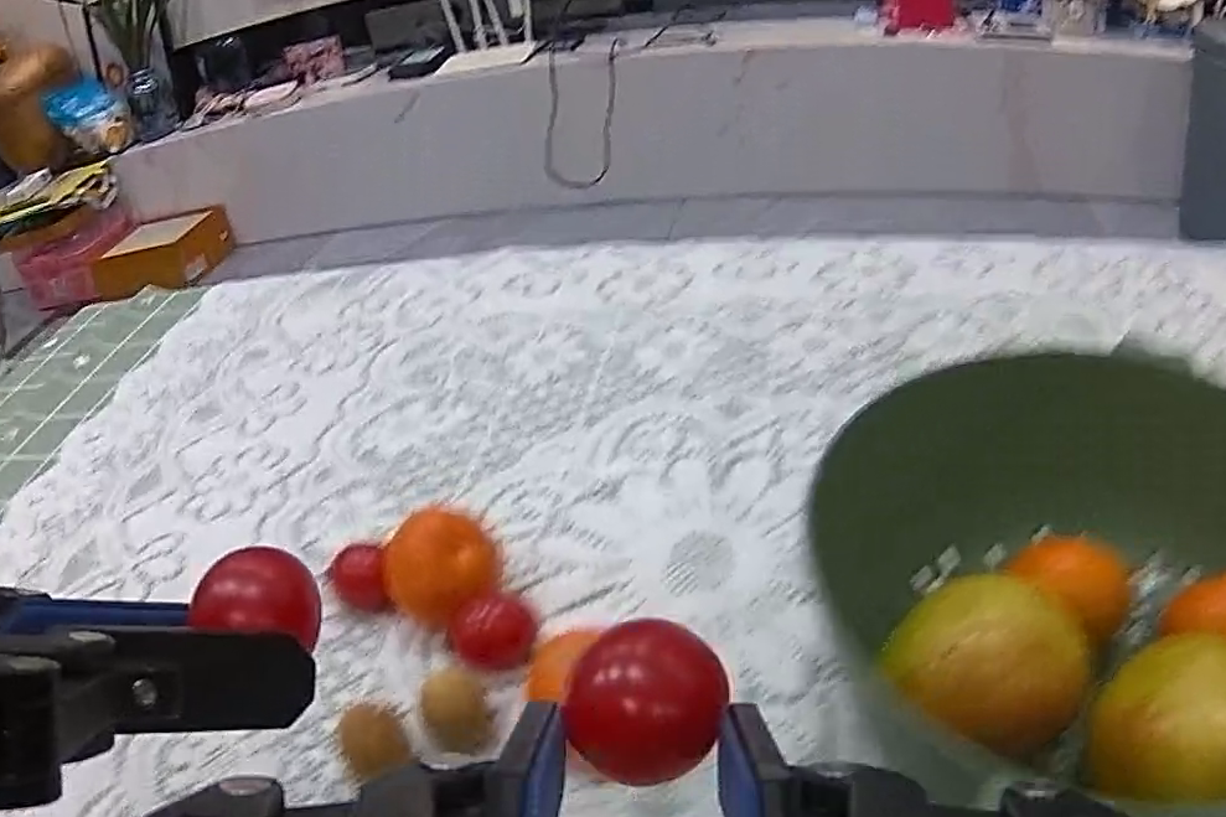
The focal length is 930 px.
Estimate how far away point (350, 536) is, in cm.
43.0
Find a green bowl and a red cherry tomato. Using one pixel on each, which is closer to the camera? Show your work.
Green bowl: pixel (1129, 450), depth ≈ 32.4 cm
Red cherry tomato: pixel (647, 691), depth ≈ 14.3 cm
Depths: 14.3 < 32.4
Closer to the camera: red cherry tomato
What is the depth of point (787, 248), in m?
0.605
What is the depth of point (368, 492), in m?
0.457
